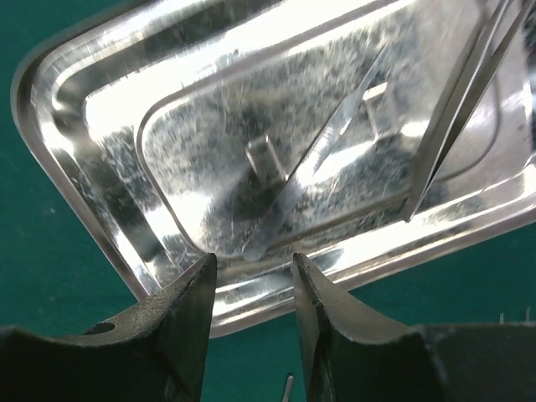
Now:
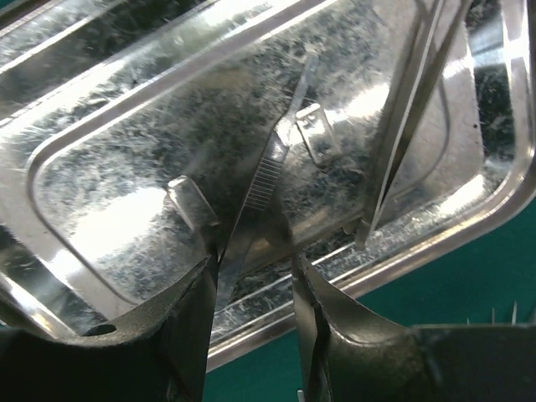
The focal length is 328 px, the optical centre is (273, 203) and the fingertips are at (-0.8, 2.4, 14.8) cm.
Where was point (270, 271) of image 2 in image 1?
[322, 238]
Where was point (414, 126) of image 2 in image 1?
[468, 115]
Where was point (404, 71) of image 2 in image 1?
[464, 66]
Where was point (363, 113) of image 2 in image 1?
[422, 100]
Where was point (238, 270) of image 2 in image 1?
[292, 233]
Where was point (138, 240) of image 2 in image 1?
[215, 191]
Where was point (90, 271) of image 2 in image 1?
[171, 215]
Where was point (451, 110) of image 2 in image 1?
[503, 107]
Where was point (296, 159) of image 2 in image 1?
[359, 133]
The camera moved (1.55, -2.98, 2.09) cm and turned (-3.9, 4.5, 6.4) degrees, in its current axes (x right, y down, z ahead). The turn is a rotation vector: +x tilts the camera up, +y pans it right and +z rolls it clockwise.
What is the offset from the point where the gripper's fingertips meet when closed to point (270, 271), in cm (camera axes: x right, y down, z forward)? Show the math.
Same point in image 1: (322, 238)
Lens distortion: small
With the camera's turn undone = (322, 238) rotated by (3.9, -4.5, -6.4) degrees = (298, 211)
Shift in y = 211 - 271 = -60 px
Pixels from centre = 211 - 203 = 8 px
Depth = (focal length * move down - pixels from centre * move ahead) / shift = (328 * (-2.98) - 8 * 2.09) / (-60) = (-977.44 - 16.72) / (-60) = -994.16 / (-60) = 16.6 cm
Right of the camera = (x - centre x) * depth / focal length = (270 - 273) * 16.6 / 328 = -0.2 cm
Down from the camera = (y - centre y) * depth / focal length = (271 - 203) * 16.6 / 328 = 3.4 cm
Offset = (right, down, depth) - fingertips = (-0.2, 3.4, 16.6) - (-0.8, 2.4, 14.8) = (0.6, 1.0, 1.8) cm
Would the fingertips close on that exact spot? no
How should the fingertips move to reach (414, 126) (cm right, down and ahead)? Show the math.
Same point in image 1: (468, 115)
Lens distortion: small
With the camera's turn undone = (468, 115) rotated by (3.9, -4.5, -6.4) degrees = (427, 75)
Shift in y = 75 - 126 = -51 px
Pixels from centre = 75 - 203 = -128 px
Depth = (focal length * move down - pixels from centre * move ahead) / shift = (328 * (-2.98) - (-128) * 2.09) / (-51) = (-977.44 - (-267.52)) / (-51) = -709.92 / (-51) = 13.9 cm
Right of the camera = (x - centre x) * depth / focal length = (414 - 273) * 13.9 / 328 = 6.0 cm
Down from the camera = (y - centre y) * depth / focal length = (126 - 203) * 13.9 / 328 = -3.3 cm
Offset = (right, down, depth) - fingertips = (6.0, -3.3, 13.9) - (-0.8, 2.4, 14.8) = (6.8, -5.7, -0.9) cm
Would the fingertips close on that exact spot? no
